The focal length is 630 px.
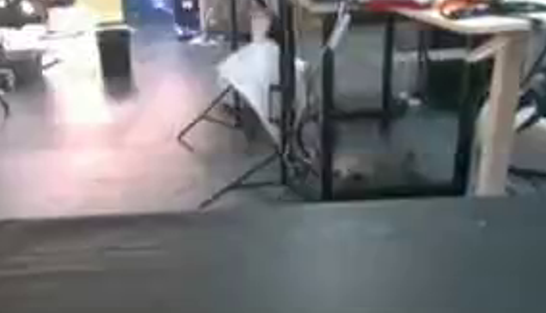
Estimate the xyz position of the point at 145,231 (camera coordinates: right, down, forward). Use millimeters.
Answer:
(-116, 67, 550)

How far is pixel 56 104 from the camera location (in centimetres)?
446.2

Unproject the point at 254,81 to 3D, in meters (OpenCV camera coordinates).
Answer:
(-0.113, -0.384, 3.389)

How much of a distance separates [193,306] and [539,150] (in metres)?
2.65

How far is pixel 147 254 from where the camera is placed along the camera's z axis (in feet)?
1.68

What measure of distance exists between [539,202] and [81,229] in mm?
407

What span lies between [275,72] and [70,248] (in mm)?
3065

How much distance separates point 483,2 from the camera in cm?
171.8

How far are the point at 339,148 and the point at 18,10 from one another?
161.05 inches

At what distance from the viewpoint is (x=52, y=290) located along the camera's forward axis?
1.501 ft

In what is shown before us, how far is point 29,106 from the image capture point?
449.8 cm

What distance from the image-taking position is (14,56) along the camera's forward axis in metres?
5.36

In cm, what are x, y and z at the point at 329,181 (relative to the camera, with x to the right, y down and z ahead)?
(20.0, 9.9, 240.0)

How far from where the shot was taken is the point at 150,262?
1.627 ft

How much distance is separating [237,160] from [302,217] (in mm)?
2611

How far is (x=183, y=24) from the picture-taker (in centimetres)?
687.7

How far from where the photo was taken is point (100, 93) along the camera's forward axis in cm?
477.8
